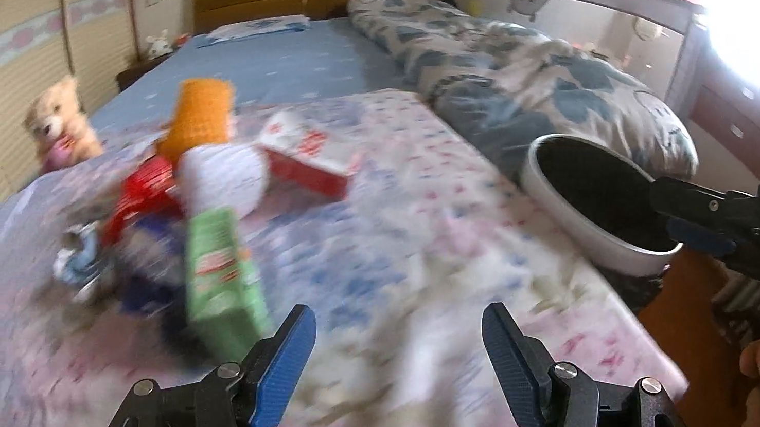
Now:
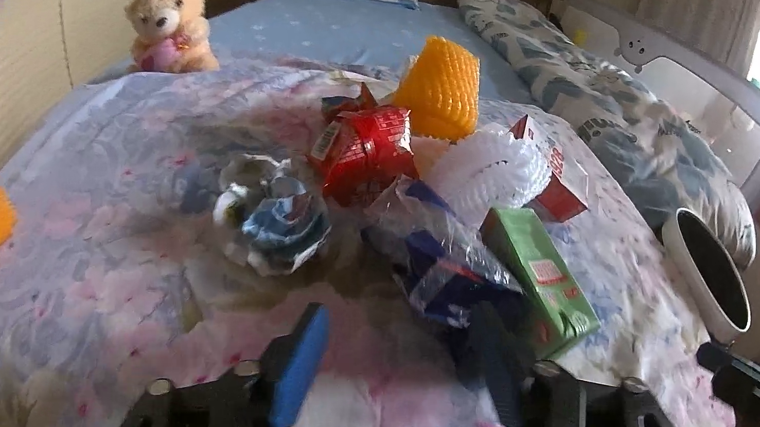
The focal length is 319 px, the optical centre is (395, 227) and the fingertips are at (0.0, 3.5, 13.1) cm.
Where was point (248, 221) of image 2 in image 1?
[68, 273]
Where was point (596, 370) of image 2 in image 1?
[338, 358]
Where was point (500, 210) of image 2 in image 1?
[200, 215]
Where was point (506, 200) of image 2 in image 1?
[212, 204]
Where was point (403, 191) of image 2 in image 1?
[131, 226]
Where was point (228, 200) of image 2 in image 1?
[61, 263]
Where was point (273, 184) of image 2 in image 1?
[81, 244]
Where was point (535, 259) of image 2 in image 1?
[209, 252]
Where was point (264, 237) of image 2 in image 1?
[75, 281]
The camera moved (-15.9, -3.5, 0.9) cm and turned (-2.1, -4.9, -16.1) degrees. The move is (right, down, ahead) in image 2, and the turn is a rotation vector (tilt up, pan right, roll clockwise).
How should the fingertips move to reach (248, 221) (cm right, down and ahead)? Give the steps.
Same point in image 1: (68, 273)
Lens distortion: too large to triangulate
Estimated depth ≈ 15.0 cm
Right of the camera ≈ -7.5 cm
Down from the camera ≈ -0.3 cm
From the fingertips = (right, down, depth) - fingertips = (-7.5, -0.3, 15.0) - (0.0, 3.5, 13.1) = (-7.5, -3.8, 1.9) cm
Between the fingers? no
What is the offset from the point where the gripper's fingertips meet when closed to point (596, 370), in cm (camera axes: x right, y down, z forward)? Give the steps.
Same point in image 1: (338, 358)
Lens distortion: too large to triangulate
Estimated depth ≈ 15.5 cm
Right of the camera ≈ 12.6 cm
Down from the camera ≈ 9.0 cm
From the fingertips = (right, down, depth) - fingertips = (12.6, 9.0, 15.5) - (0.0, 3.5, 13.1) = (12.6, 5.5, 2.4) cm
Between the fingers? no
